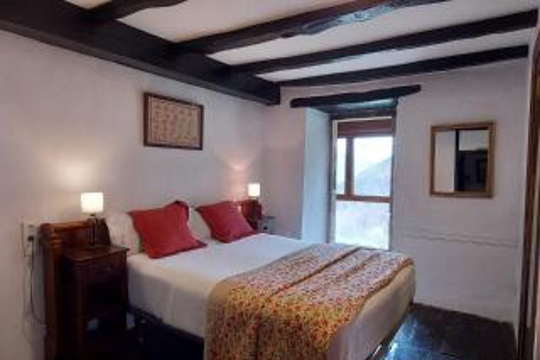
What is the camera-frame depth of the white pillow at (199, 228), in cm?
343.2
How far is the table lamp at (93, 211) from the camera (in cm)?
252.9
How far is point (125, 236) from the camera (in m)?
2.79
